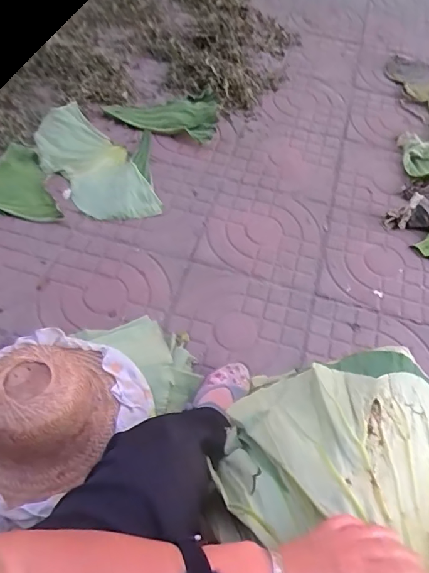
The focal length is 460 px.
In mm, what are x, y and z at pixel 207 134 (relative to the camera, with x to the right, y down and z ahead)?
(-20, -414, 1244)

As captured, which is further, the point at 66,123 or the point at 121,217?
the point at 66,123

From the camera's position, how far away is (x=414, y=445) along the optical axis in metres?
0.575

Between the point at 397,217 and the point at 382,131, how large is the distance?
1.328ft

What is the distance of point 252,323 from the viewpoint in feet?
3.330

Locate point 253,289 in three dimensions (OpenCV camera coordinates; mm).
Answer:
(91, 7, 1063)

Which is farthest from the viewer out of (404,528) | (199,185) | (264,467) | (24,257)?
(199,185)

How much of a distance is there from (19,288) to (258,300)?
0.531 metres

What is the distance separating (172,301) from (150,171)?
405 millimetres

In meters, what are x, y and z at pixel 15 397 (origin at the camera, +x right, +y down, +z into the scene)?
(-0.287, 0.160, 0.660)

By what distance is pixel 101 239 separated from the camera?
109.9 cm

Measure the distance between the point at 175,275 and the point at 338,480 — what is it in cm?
64.6

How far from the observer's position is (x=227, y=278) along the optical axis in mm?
1074

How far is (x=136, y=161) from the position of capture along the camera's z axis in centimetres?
122.5

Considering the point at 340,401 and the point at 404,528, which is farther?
the point at 340,401

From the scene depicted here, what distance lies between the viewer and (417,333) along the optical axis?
101.9 centimetres

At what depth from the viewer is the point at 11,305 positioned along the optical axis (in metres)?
0.989

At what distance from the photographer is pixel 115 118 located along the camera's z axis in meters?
1.281

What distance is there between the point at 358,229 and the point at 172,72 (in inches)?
27.03

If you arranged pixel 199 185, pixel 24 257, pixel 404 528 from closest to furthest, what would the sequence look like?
pixel 404 528
pixel 24 257
pixel 199 185

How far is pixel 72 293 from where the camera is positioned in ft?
3.289

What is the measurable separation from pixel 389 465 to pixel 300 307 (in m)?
0.529
